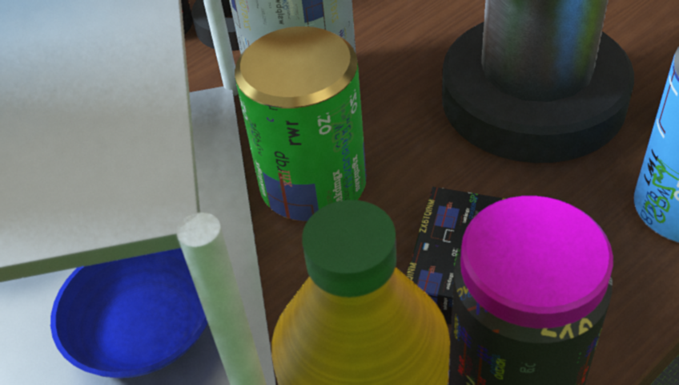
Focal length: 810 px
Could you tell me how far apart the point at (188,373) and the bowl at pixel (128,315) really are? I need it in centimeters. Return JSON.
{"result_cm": 5.6}
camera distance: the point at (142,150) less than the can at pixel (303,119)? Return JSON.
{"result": true}
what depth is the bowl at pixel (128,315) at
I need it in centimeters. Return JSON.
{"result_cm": 49.0}
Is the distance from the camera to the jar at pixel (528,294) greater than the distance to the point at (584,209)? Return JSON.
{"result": false}
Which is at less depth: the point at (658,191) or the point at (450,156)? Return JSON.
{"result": "point at (658,191)"}
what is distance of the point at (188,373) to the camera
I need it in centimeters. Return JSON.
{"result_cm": 46.5}
